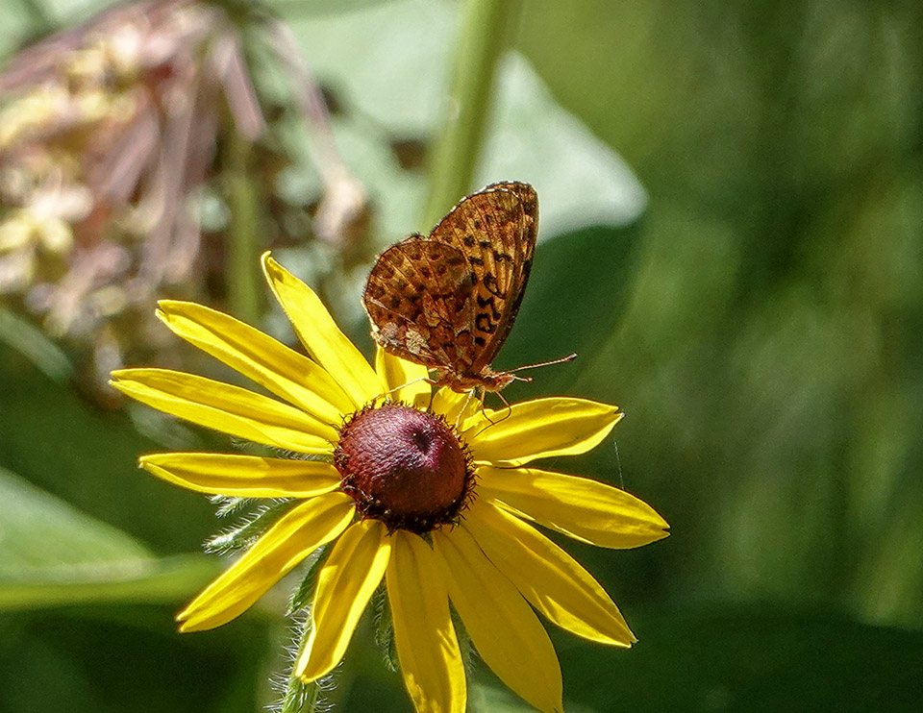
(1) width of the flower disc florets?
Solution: about 1.6 centimeters
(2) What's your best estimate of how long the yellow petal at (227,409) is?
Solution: about 2.5 centimeters
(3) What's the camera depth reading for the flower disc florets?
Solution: about 20.9 centimeters
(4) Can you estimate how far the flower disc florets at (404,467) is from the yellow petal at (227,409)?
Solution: about 2.0 centimeters
